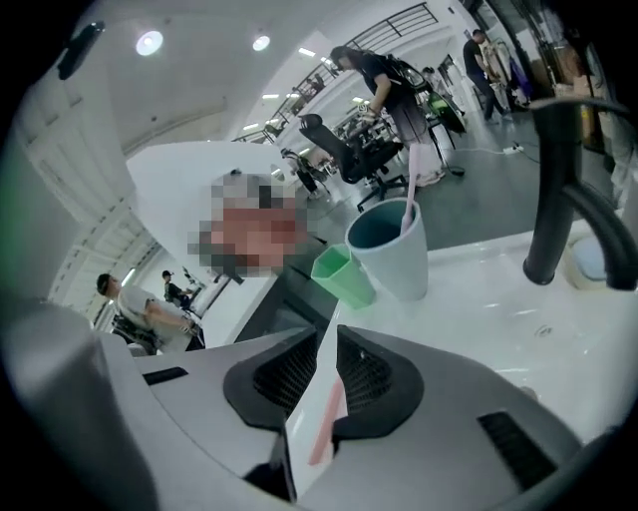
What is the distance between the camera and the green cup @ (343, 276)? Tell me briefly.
About 18.9 cm.
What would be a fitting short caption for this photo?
Gripper at a bathroom-style sink
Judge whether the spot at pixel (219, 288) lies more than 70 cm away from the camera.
Yes
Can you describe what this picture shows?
A wide-angle view over a gripper shows a white sink with a black faucet and two cups, with people and office chairs in a large bright room behind.
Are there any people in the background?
Yes, several people
